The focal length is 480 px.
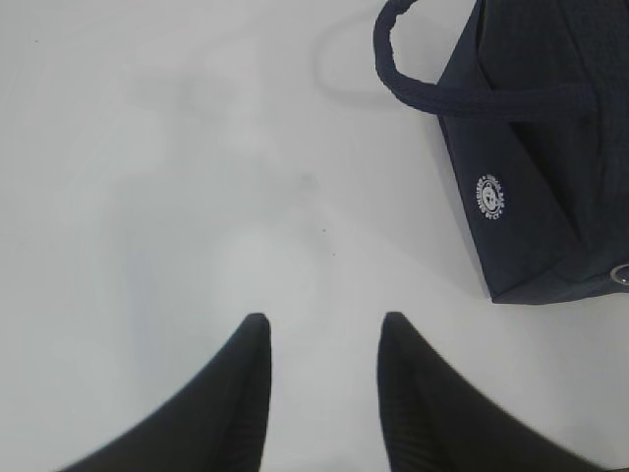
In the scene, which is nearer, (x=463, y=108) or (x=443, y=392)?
(x=443, y=392)

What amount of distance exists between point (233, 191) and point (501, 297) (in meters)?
0.25

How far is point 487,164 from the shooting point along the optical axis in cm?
35.8

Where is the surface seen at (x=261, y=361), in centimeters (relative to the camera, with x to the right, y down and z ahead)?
(-1.1, 3.0, 10.2)

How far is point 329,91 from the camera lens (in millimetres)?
494

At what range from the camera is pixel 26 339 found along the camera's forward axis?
40.7 cm

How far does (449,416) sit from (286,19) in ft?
1.74

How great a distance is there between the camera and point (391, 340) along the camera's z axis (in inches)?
3.99

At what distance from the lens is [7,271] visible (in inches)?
17.04

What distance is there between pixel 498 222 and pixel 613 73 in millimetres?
140

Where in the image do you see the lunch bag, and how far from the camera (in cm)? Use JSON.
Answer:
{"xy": [531, 197], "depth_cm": 31.3}

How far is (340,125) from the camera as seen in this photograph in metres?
0.48

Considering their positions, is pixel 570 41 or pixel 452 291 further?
pixel 452 291

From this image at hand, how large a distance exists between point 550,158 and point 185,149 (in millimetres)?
328

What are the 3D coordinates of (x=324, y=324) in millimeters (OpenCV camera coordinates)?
(8, 86, 397)

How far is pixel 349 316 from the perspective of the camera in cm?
39.9

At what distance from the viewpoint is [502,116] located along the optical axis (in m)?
0.25

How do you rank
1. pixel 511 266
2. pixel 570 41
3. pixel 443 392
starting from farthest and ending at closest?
pixel 511 266
pixel 570 41
pixel 443 392
